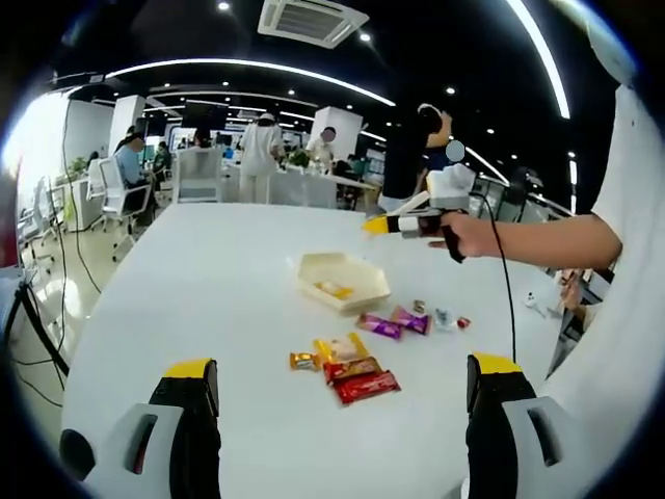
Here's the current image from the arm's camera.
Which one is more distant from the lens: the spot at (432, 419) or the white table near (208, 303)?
the white table near (208, 303)
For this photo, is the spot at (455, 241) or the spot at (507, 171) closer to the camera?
the spot at (455, 241)
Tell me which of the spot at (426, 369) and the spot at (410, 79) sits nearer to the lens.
the spot at (426, 369)
